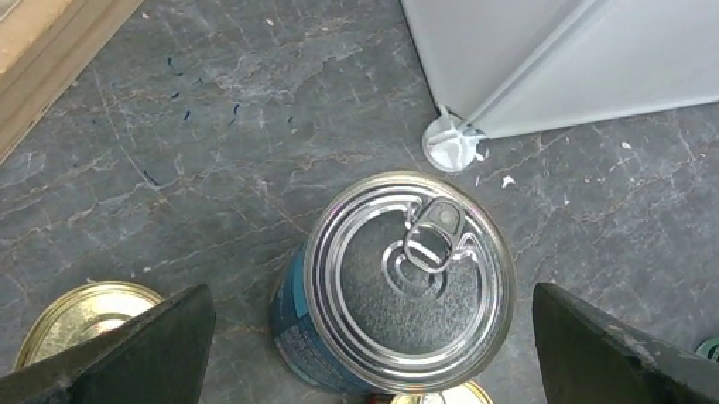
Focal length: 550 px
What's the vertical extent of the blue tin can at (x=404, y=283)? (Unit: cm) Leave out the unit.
11.0
